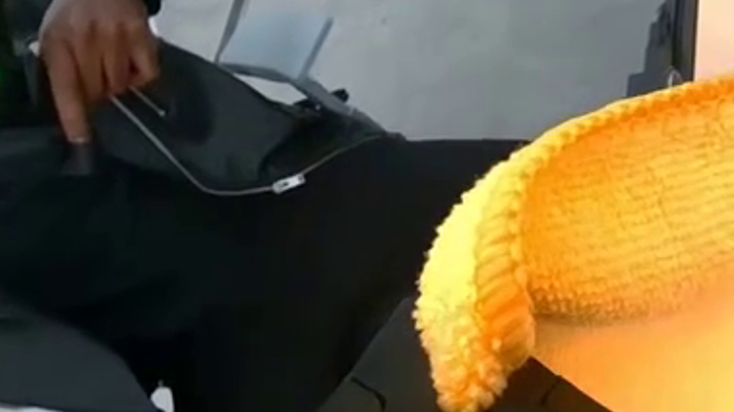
Could you estimate how far point column 57, row 308 is from the camera?
(A) 12.9 in (B) 27.0 in (C) 56.8 in
(B)
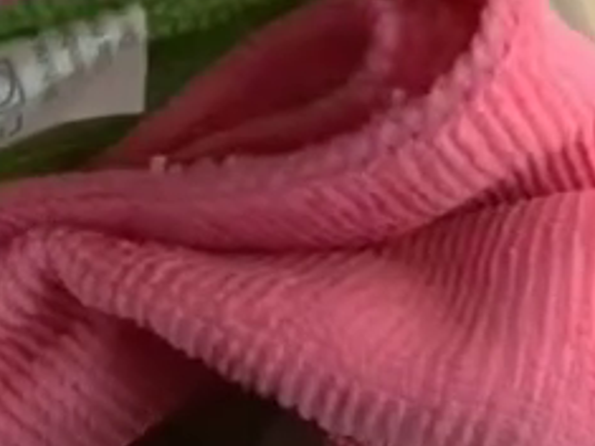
Could you estimate how far the pink towel at column 335, row 277 is from the camera?
(A) 1.9 in (B) 3.4 in
(B)
